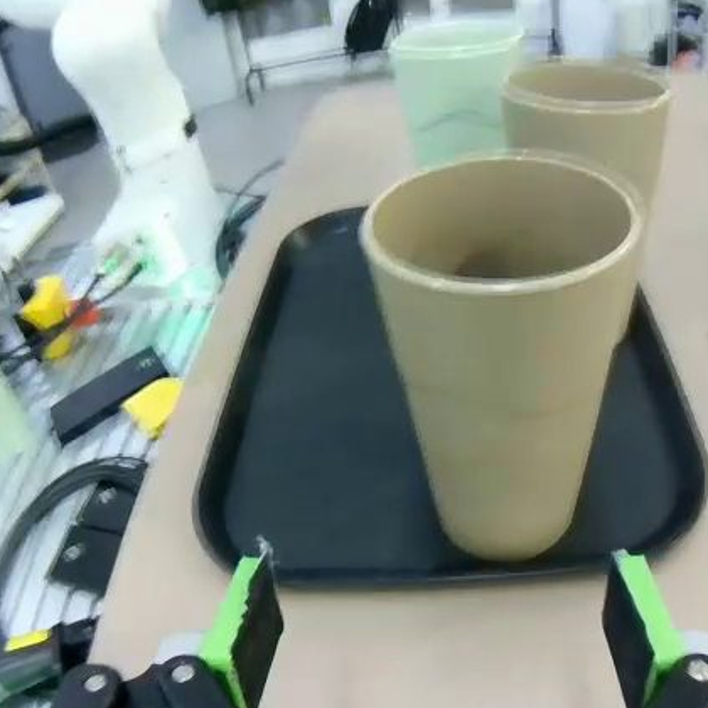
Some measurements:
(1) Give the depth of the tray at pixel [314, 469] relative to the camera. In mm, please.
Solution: The depth is 324 mm.
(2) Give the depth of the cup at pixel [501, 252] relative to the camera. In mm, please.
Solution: The depth is 232 mm.
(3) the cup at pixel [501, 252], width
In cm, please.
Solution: Somewhere near 7 cm.
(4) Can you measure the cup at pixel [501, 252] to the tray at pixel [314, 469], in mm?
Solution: I get 160 mm.
